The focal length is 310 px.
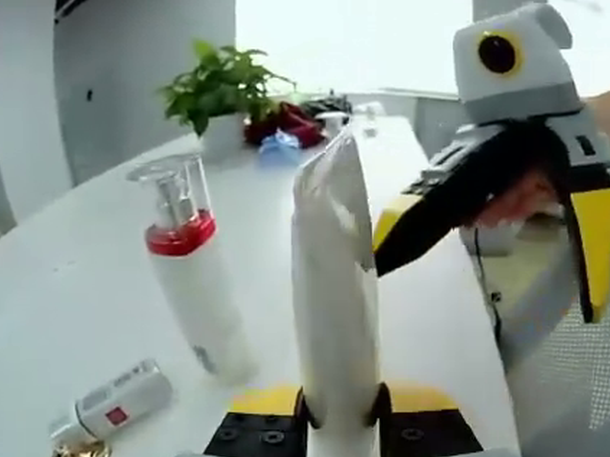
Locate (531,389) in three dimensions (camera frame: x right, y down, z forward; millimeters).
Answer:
(175, 123, 164)

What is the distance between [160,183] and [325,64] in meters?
2.160

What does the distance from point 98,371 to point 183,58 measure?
249.1cm

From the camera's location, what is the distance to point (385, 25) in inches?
68.51

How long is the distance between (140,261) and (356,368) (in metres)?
0.398

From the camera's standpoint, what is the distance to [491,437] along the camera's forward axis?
144mm

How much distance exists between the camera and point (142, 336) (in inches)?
10.28

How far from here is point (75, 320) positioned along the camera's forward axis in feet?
0.918

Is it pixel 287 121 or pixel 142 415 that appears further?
pixel 287 121

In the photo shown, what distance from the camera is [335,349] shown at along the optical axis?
0.265 ft

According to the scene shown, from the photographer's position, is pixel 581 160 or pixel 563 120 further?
pixel 563 120

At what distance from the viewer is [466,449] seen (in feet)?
0.178

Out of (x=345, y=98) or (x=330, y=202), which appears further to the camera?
(x=345, y=98)

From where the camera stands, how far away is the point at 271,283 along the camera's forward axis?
0.330 m

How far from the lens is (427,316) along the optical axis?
0.860ft

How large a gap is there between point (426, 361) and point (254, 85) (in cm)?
86.9

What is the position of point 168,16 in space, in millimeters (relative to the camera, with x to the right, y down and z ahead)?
(-1166, -1762, 1883)

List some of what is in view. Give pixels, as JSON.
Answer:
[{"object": "white table", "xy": [15, 317]}]
